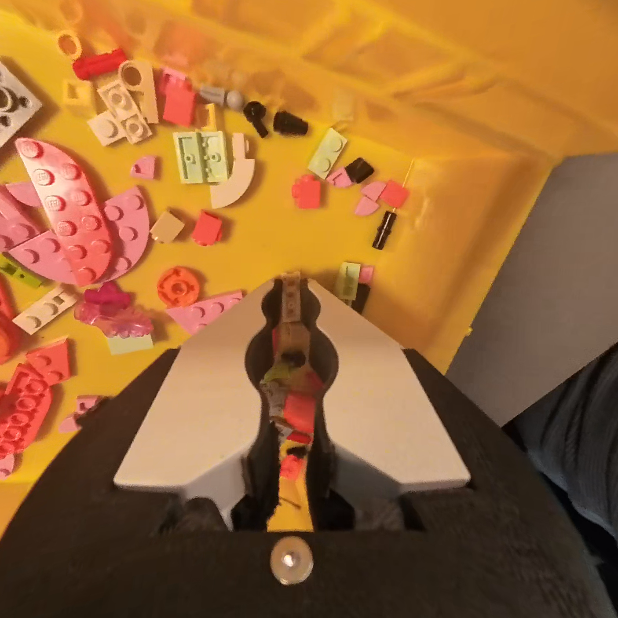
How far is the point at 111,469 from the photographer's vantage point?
6.3 cm

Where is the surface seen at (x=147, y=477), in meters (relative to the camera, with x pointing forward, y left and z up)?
(0.063, 0.030, -0.031)

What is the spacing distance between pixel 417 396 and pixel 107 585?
66mm

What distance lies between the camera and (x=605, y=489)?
305 mm

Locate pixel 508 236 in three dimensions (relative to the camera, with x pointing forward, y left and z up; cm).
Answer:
(11.6, -6.3, 2.3)

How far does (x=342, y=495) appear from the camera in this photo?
2.92 inches

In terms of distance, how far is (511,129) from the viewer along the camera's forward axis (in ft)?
0.30

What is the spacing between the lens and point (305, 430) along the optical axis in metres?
0.19

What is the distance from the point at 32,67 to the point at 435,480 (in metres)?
0.15

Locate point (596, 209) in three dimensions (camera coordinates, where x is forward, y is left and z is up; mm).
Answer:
(187, -146, 50)

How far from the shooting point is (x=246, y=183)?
126mm

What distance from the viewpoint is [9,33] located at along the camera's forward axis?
0.323 ft

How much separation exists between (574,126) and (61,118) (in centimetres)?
13.9

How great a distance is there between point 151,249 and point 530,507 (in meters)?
0.13

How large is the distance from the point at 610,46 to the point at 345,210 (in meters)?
0.10

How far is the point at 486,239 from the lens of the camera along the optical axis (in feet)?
0.38

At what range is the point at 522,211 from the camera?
0.372 feet

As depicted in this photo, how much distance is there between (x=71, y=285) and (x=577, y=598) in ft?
0.51
